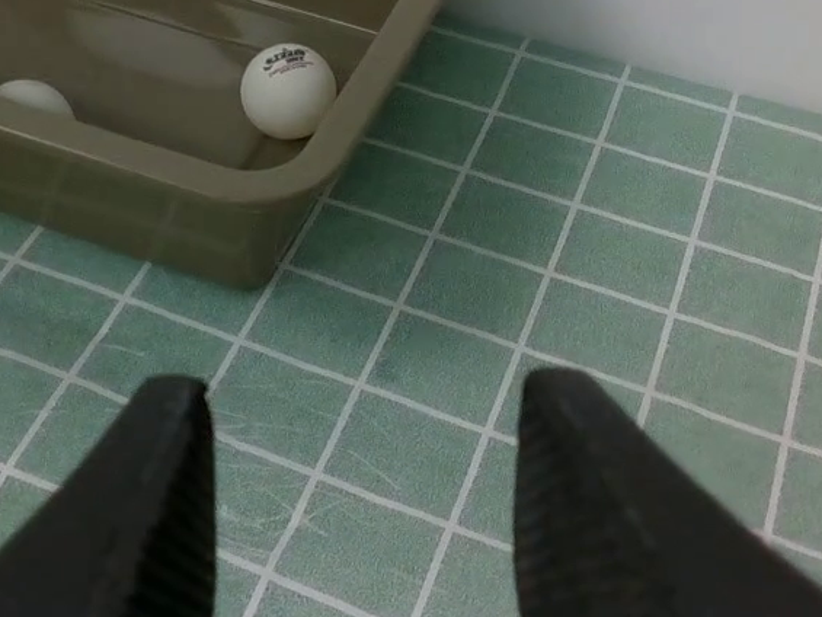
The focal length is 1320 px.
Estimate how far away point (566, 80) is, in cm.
59.5
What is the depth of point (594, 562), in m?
0.091
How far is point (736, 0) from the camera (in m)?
0.566
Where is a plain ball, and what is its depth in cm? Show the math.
Location: (287, 88)
Edges: (260, 131), (312, 48)
Size in pixels = sqrt((312 - 260)^2 + (131 - 48)^2) = 98 px
Real size: about 4.1 cm
Depth = focal length * real size / size in pixels = 1320 * 4.1 / 98 = 55.2 cm
